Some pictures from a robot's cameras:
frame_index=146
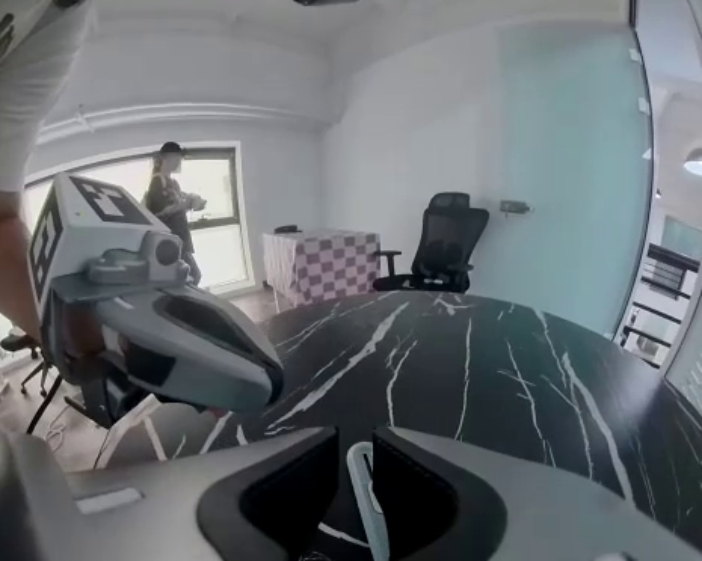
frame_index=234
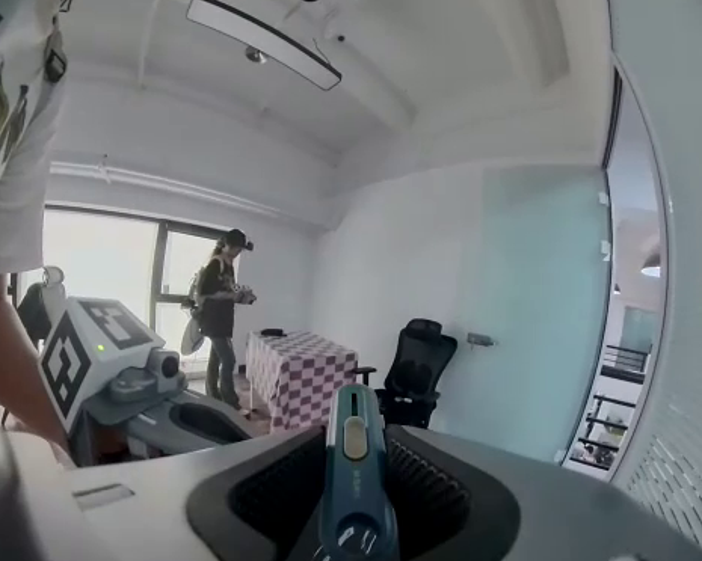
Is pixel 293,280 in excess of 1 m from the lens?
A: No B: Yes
B
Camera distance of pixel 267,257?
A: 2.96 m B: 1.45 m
A
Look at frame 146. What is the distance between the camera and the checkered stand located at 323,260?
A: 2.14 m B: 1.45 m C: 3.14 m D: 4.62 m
B
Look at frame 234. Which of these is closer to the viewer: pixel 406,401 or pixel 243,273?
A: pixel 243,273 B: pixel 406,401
B
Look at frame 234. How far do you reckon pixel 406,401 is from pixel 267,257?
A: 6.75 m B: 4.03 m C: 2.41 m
C
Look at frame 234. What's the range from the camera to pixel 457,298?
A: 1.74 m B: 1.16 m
A
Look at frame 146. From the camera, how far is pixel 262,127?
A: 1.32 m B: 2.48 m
B
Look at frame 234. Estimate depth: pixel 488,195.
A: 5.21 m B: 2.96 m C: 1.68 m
C
